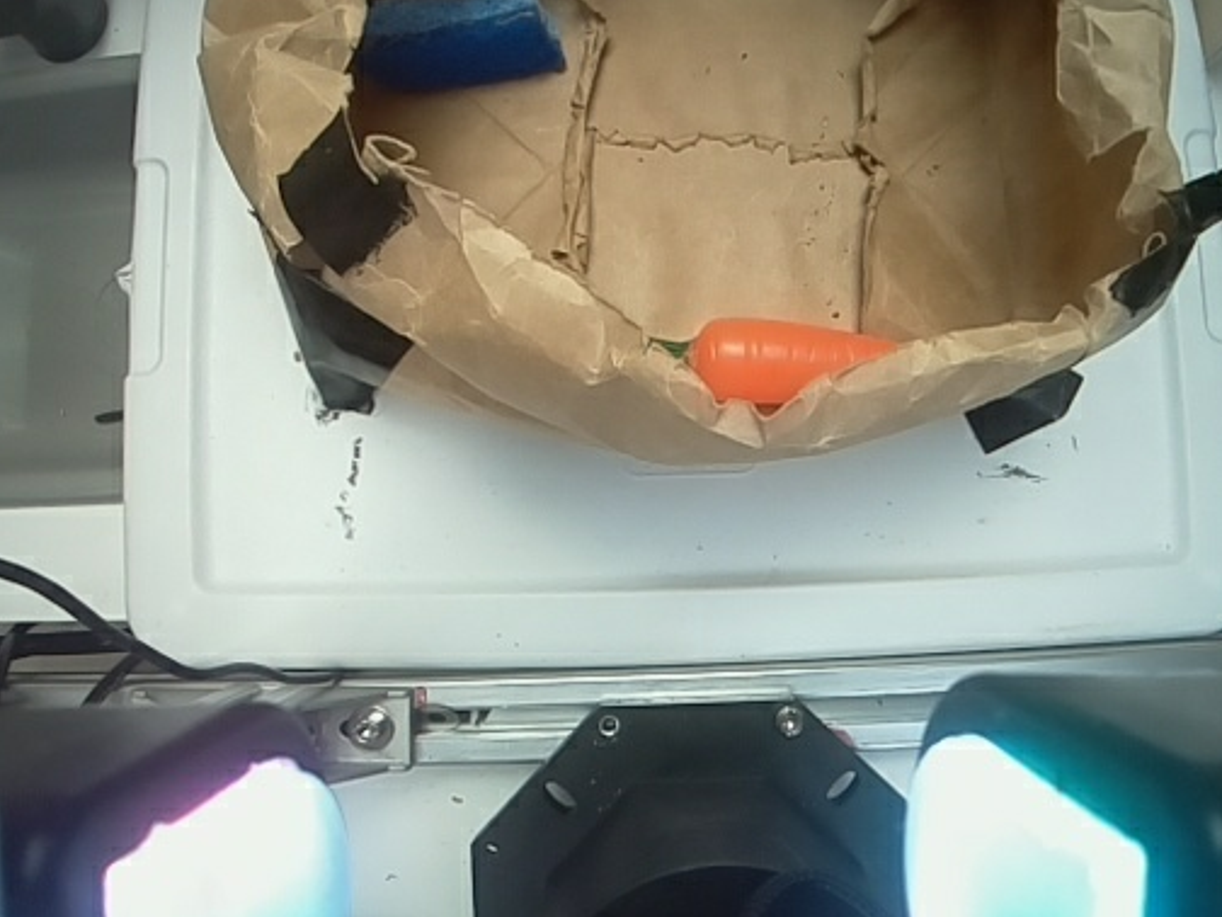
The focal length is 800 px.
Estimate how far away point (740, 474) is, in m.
0.281
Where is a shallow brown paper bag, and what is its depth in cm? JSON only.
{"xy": [493, 314], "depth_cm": 16.9}
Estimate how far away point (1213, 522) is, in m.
0.276
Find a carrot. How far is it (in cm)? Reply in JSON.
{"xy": [781, 357], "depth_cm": 26.4}
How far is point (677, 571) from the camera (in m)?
0.279
